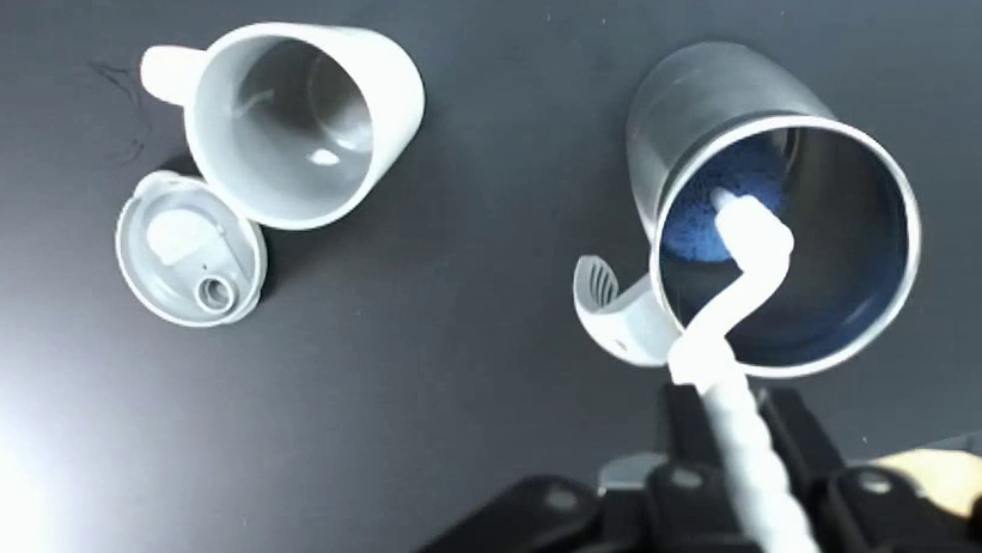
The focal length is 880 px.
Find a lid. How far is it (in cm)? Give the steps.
Pixel: (190, 249)
Edges: (125, 203), (252, 309)
Size in pixels = √((252 − 125)² + (309 − 203)²) = 165 px
Actual size ≈ 9.4 cm
Distance from the camera = focal length × actual size ÷ size in pixels = 880 × 9.4 ÷ 165 = 50.1 cm
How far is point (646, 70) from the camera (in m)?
0.48
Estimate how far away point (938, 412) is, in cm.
55.6
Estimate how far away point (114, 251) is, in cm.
53.7
